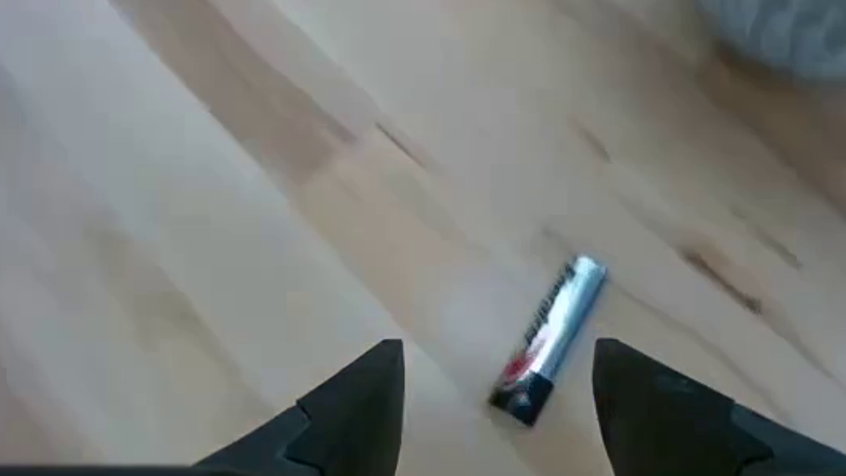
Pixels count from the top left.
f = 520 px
how far should the hand go to the side and up or down to be in front of the battery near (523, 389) Answer: 1.0 cm right, 2.3 cm down.
